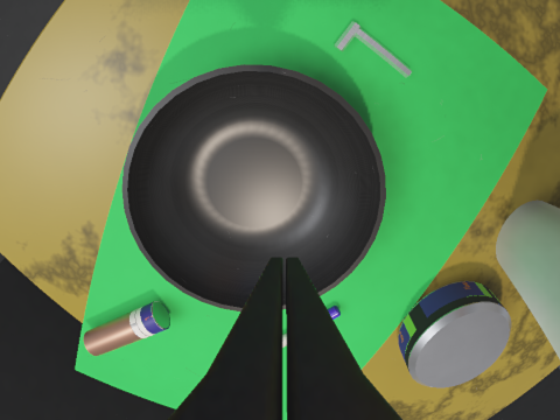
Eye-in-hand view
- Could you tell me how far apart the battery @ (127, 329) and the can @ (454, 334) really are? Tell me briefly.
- Approximately 8.7 inches.
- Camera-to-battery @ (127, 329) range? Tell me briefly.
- Depth: 9.0 inches.
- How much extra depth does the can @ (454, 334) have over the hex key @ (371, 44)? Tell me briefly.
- Close to 1.7 inches.
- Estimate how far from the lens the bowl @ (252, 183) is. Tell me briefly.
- Looks like 8.2 inches.
